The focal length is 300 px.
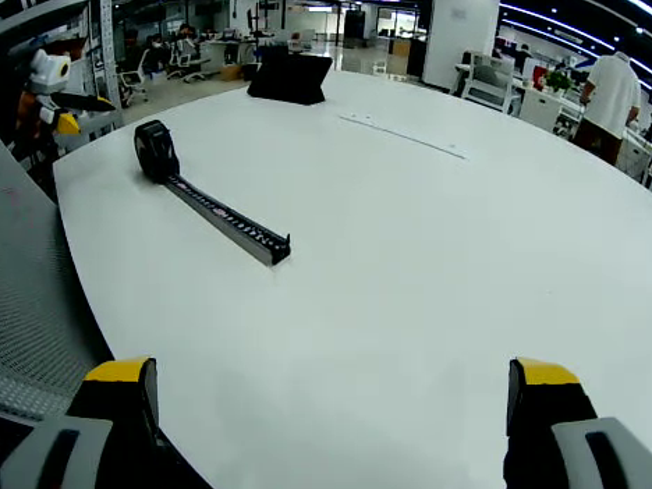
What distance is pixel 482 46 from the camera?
156.89 inches

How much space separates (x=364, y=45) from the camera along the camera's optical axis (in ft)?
16.047

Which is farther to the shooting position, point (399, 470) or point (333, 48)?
point (333, 48)

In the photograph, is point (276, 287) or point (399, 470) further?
point (276, 287)

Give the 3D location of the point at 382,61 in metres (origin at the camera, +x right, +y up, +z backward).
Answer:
(1.128, 3.563, -4.933)

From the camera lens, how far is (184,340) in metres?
0.211

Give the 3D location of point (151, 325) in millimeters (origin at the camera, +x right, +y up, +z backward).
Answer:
(-150, -72, -217)

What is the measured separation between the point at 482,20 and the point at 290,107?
5669 mm

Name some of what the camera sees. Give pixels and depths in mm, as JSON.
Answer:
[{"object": "case", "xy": [155, 149], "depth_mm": 356}]

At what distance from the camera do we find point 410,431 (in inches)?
6.64

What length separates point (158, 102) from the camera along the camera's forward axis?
3.501 meters

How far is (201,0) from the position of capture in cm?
434.0

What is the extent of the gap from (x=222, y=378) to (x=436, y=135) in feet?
1.962

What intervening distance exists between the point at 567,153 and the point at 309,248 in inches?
34.19

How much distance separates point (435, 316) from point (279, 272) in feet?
0.486

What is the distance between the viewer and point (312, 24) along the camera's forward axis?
4.908 m

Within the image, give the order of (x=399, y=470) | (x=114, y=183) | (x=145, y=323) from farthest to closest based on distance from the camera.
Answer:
1. (x=114, y=183)
2. (x=145, y=323)
3. (x=399, y=470)

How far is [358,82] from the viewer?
96.6cm
